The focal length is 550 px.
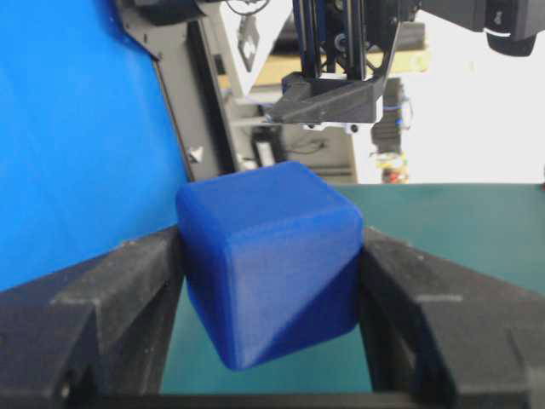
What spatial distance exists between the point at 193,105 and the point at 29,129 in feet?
1.115

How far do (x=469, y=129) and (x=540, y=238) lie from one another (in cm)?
250.3

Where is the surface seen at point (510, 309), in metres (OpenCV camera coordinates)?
(0.038, 0.015, 0.086)

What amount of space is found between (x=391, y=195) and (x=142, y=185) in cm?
36.7

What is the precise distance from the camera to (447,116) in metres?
3.010

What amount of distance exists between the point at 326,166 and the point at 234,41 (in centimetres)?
211.4

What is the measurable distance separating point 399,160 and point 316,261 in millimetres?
2682

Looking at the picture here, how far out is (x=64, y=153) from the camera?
563mm

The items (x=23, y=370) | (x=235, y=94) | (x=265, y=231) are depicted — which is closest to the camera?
(x=23, y=370)

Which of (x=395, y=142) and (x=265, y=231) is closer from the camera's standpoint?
(x=265, y=231)

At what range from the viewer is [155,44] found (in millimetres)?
693

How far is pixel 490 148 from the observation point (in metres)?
3.016

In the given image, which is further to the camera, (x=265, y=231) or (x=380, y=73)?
(x=380, y=73)

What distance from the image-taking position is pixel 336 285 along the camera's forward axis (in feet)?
0.455

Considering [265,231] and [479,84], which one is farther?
[479,84]

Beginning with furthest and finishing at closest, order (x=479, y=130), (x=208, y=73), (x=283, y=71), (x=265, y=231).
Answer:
(x=479, y=130) → (x=283, y=71) → (x=208, y=73) → (x=265, y=231)

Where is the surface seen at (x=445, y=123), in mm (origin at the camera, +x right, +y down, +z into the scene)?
(968, -483, 3028)

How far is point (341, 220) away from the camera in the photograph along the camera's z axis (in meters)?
0.132

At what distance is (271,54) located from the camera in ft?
8.409

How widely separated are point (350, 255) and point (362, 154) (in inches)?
95.05

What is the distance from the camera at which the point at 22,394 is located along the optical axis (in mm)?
77

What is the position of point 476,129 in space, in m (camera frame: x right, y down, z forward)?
(1.125, -0.446, 2.998)

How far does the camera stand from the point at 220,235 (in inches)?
4.96
